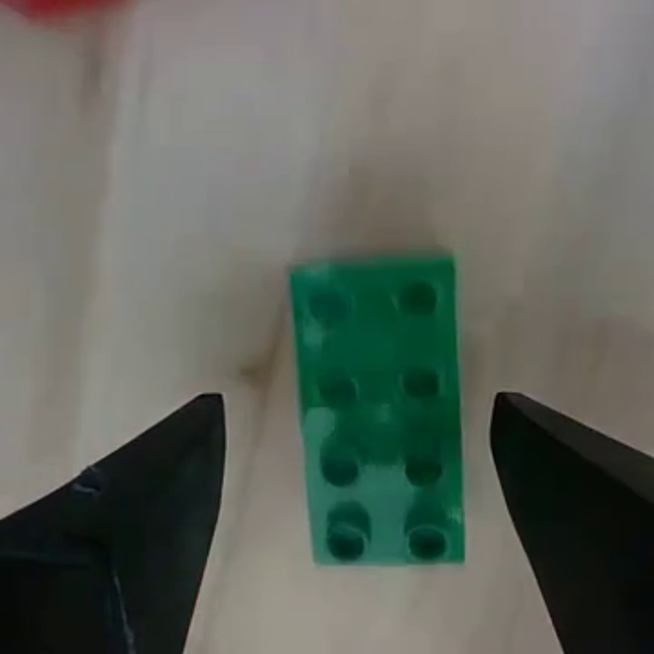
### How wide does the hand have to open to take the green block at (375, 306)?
about 3.1 cm

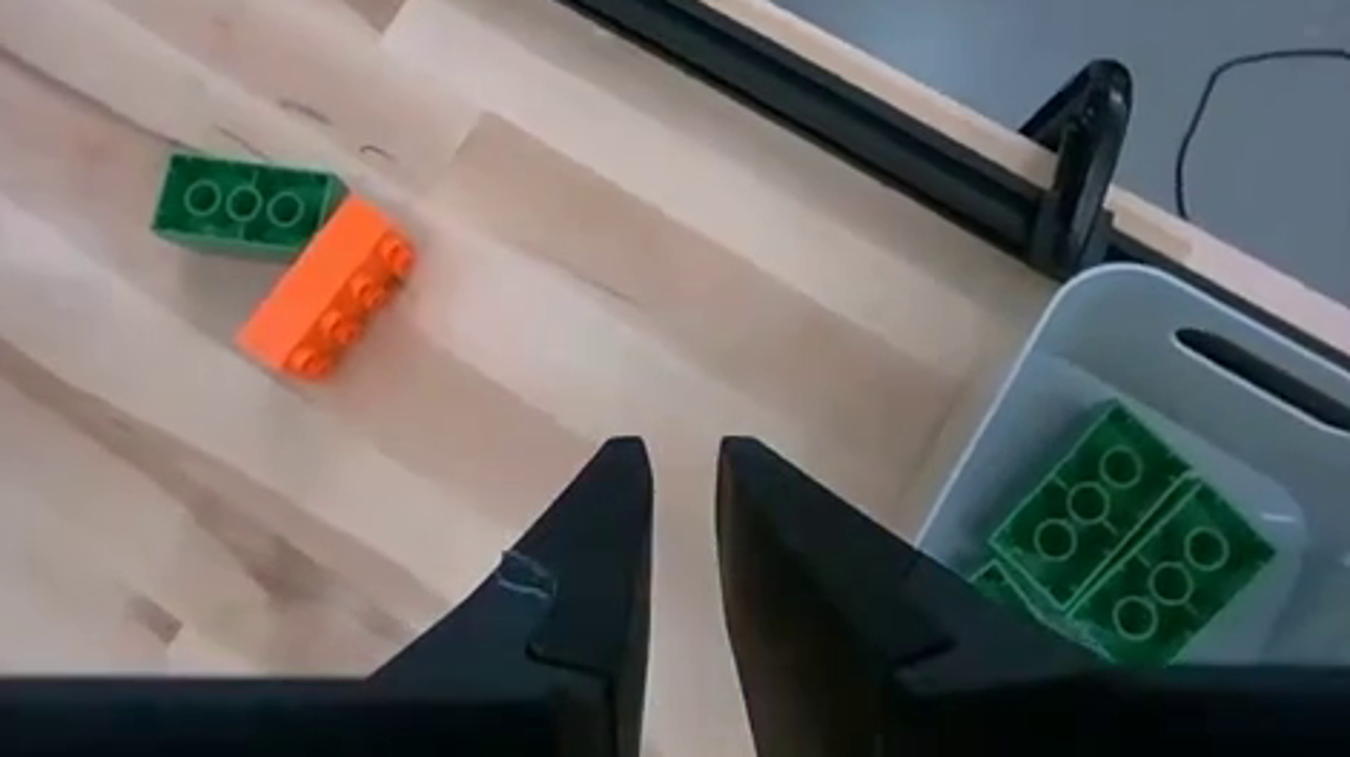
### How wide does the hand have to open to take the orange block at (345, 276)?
about 3.4 cm

